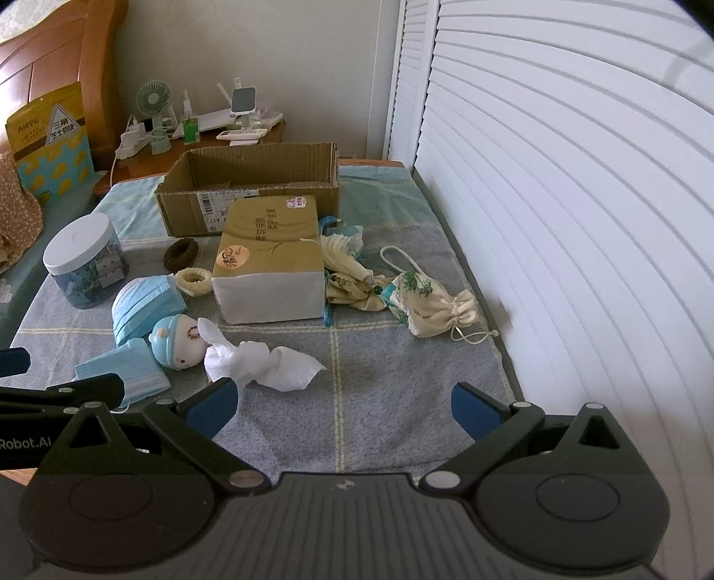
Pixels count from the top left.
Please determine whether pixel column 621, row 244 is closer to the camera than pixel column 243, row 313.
yes

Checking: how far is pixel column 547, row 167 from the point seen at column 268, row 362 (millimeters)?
274

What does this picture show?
A robot gripper faces a cloth-covered surface holding cardboard boxes, blue face masks, a lidded jar, small pouches and other items, beside a white slatted panel.

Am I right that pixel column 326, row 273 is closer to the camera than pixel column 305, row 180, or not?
yes

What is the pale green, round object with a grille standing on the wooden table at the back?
A small fan

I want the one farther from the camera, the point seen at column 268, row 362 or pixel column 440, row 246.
pixel column 440, row 246

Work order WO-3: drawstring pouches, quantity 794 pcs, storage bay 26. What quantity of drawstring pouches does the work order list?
The work order lists 794 pcs of drawstring pouches.

